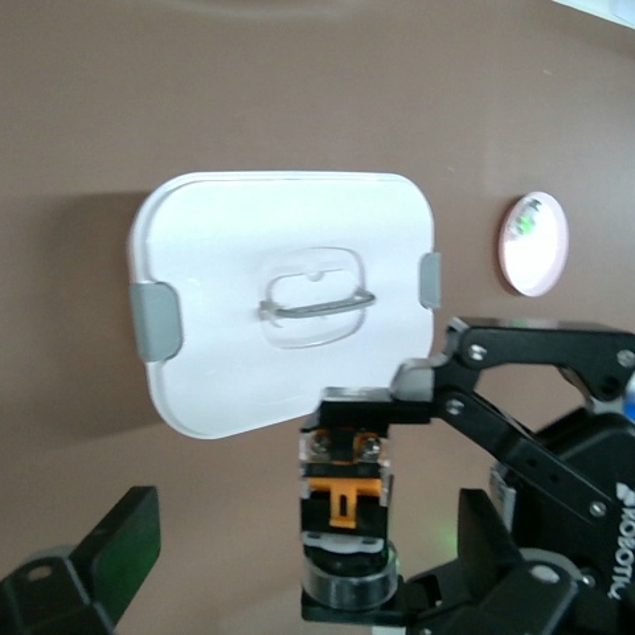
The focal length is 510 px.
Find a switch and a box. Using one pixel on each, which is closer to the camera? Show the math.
Switch: at (343, 504), depth ~ 15.8 cm
Box: at (217, 265), depth ~ 44.6 cm
Compare the depths: 15.8 < 44.6
Closer: switch
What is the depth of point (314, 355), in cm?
51.8
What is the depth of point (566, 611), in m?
0.095
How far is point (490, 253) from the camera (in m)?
0.877
